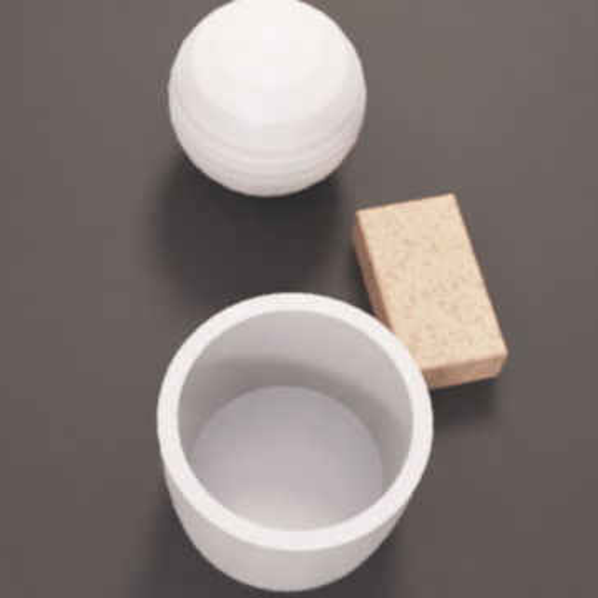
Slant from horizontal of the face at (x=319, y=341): 89 degrees
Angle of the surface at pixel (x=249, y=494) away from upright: 90 degrees
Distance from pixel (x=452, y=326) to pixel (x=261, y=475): 3 in
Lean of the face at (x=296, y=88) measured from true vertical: 55 degrees
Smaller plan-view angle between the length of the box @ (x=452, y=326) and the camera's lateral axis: 76 degrees
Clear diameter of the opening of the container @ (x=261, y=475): 2 in
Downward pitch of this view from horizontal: 63 degrees
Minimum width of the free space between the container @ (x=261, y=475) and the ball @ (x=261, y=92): 2 in
